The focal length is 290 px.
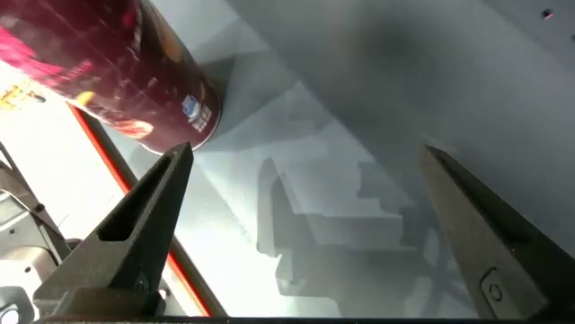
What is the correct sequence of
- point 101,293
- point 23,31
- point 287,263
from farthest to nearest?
point 287,263, point 23,31, point 101,293

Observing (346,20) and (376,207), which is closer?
(376,207)

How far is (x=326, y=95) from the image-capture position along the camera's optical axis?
8.50 inches

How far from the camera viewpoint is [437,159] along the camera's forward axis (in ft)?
0.353

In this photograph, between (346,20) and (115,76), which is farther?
(346,20)

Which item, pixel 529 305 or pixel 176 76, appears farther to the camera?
pixel 176 76

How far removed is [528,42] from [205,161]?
0.819 ft

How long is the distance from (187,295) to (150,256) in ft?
0.428

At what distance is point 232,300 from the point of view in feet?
0.608

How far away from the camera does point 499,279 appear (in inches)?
2.98

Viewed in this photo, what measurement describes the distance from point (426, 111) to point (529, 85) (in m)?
0.074

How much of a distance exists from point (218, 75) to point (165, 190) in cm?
15.7

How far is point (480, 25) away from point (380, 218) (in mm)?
166

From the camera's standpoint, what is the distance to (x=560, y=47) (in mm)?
207

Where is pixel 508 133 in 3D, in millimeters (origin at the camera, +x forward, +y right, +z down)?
(195, 150, -19)

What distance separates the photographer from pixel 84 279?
0.065 m

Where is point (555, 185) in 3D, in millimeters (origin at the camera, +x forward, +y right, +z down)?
(183, 170, 15)

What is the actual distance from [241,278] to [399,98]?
6.46 inches

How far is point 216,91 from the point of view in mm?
222

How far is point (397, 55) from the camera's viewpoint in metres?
0.219

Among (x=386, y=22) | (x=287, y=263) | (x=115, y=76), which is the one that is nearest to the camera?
(x=115, y=76)

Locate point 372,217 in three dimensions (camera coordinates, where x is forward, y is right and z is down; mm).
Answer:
(189, 56, 35)

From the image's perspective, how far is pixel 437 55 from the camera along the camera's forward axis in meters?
0.216
